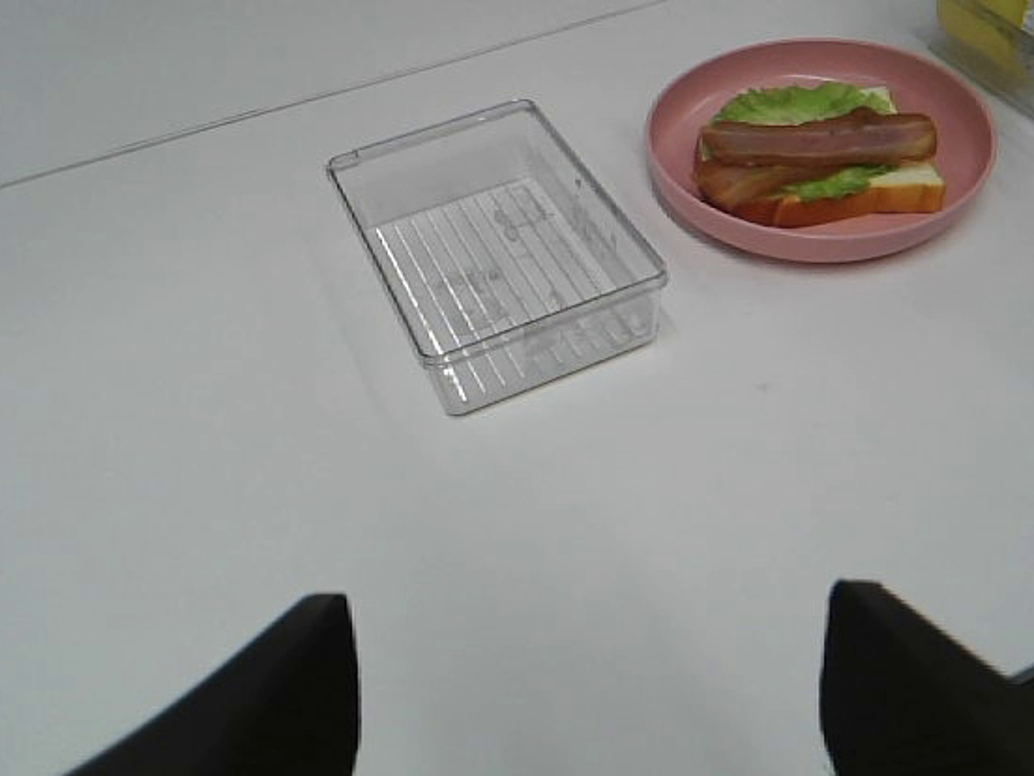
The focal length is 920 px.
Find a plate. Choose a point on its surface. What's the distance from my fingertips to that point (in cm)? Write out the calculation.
Where the fingertips would meet: at (582, 651), depth ≈ 12.1 cm
Plate: at (920, 85), depth ≈ 60.4 cm
Ahead = object depth - fingertip depth = 60.4 - 12.1 = 48.3 cm
Right of the fingertips ≈ 21.9 cm
Down from the fingertips ≈ -24.1 cm
Distance = √(ahead² + right² + down²) = √(48.3² + 21.9² + (-24.1)²) = 58.3 cm
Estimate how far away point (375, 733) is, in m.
0.369
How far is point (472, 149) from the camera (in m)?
0.579
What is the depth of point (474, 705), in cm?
37.4
